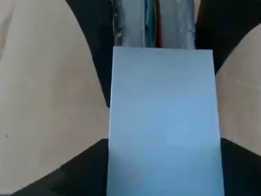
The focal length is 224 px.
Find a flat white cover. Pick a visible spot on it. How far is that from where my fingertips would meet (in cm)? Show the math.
Where the fingertips would meet: at (165, 151), depth ≈ 10.9 cm
Flat white cover: at (161, 142), depth ≈ 10.1 cm
Forward = object depth - fingertip depth = 10.1 - 10.9 = -0.8 cm
Right of the fingertips ≈ -0.2 cm
Down from the fingertips ≈ -0.6 cm
Total distance = √(forward² + right² + down²) = √((-0.8)² + (-0.2)² + (-0.6)²) = 1.0 cm
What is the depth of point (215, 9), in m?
0.109
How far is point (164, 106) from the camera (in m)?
0.105
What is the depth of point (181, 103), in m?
0.105
